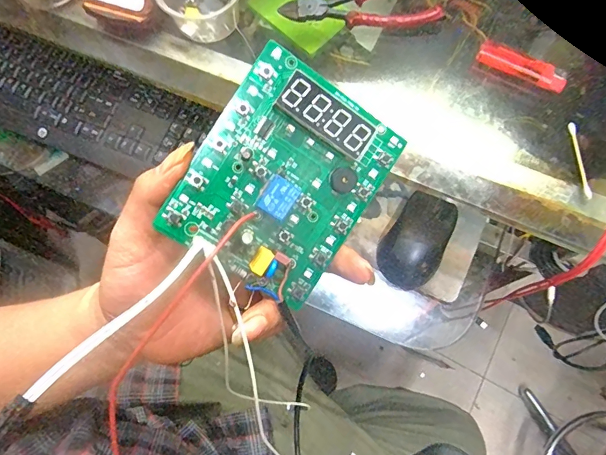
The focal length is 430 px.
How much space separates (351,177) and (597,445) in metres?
1.331

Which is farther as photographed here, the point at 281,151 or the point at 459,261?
the point at 459,261

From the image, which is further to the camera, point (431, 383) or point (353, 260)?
point (431, 383)

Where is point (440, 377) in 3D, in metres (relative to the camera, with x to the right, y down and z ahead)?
(0.372, 0.405, 1.149)

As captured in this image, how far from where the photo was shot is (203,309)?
0.270 meters

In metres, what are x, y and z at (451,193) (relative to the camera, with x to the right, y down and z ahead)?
(0.126, -0.029, 0.362)

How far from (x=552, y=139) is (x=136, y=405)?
0.522 meters

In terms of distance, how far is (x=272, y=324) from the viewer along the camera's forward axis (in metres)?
0.233

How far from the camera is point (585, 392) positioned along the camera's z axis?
1182mm

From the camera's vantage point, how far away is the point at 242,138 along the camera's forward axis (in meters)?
0.222

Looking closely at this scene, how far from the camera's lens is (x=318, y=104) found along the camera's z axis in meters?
0.213

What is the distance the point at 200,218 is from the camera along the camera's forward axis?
0.222 metres

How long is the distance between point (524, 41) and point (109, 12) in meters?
0.448

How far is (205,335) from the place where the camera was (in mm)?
274

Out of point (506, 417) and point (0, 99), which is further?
point (506, 417)

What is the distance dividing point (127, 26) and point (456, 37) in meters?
0.365

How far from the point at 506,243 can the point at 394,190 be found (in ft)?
0.469

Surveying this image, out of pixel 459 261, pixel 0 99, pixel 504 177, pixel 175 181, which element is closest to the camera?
pixel 175 181

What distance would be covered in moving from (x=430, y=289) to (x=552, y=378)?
949 mm

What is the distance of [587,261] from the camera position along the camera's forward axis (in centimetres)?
34.2

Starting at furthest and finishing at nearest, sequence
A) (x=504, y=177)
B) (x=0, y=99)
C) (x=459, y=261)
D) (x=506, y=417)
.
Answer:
(x=506, y=417), (x=504, y=177), (x=0, y=99), (x=459, y=261)

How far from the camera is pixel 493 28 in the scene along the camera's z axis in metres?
0.500

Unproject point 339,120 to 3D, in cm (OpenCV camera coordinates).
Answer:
(1.9, -5.4, 21.5)
